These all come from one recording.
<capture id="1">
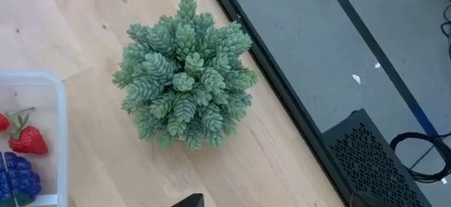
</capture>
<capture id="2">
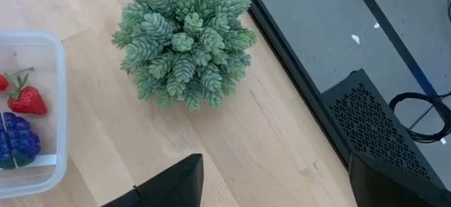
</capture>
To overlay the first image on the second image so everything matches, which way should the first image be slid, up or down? up
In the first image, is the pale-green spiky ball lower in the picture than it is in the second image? yes
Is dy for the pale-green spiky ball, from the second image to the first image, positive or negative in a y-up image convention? negative
